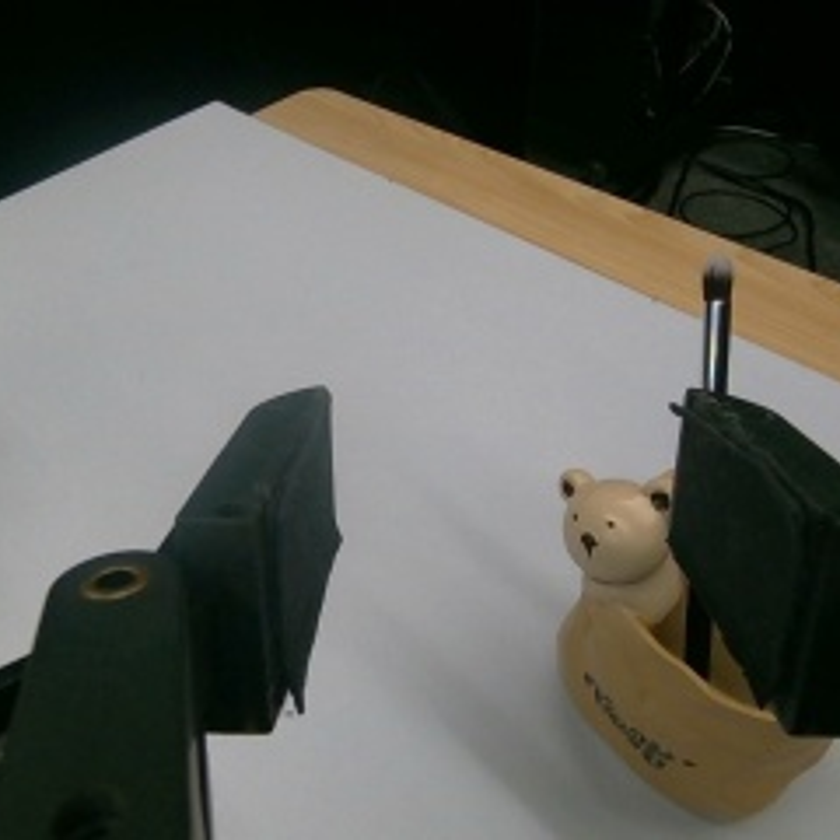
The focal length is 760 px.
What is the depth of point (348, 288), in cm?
42.5
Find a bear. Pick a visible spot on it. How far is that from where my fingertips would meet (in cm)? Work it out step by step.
Where the fingertips would meet: at (500, 464), depth: about 11.2 cm
Bear: at (617, 512), depth: about 18.5 cm
Ahead = object depth - fingertip depth = 18.5 - 11.2 = 7.3 cm
Right of the fingertips: about 3.4 cm
Down from the fingertips: about 1.6 cm
Total distance = sqrt(ahead^2 + right^2 + down^2) = sqrt(7.3^2 + 3.4^2 + 1.6^2) = 8.2 cm
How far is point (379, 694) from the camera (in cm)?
26.4
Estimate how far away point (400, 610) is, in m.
0.286
